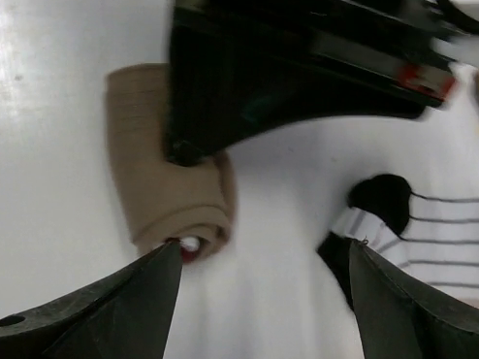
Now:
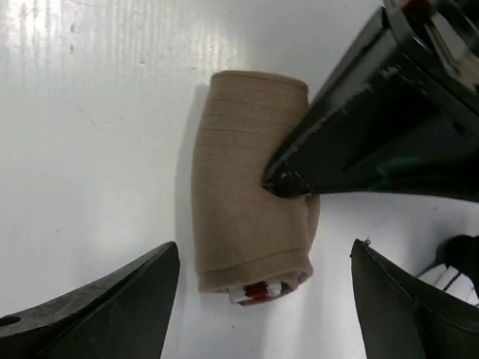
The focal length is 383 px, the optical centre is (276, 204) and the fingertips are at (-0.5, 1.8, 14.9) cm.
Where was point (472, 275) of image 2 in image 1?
[379, 212]
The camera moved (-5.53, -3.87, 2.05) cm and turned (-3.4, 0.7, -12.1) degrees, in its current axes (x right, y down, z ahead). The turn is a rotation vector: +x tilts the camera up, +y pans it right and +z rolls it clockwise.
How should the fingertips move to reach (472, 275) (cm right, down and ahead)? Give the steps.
Same point in image 1: (379, 212)
Lens distortion: small
With the camera's turn undone = (379, 212) rotated by (3.4, -0.7, 12.1) degrees = (372, 210)
Parallax in x = 372 − 472 = -100 px
Pixels from centre = 372 − 276 = 96 px
Depth = (focal length × move right − pixels from centre × move ahead) / parallax = (383 × (-5.53) − 96 × 2.05) / (-100) = (-2117.99 − 196.8) / (-100) = -2314.79 / (-100) = 23.1 cm
Right of the camera = (x − centre x) × depth / focal length = (472 − 276) × 23.1 / 383 = 11.8 cm
Down from the camera = (y − centre y) × depth / focal length = (275 − 204) × 23.1 / 383 = 4.3 cm
From the fingertips = (right, down, depth) − fingertips = (11.8, 4.3, 23.1) − (-0.5, 1.8, 14.9) = (12.3, 2.5, 8.2) cm
Between the fingers? no
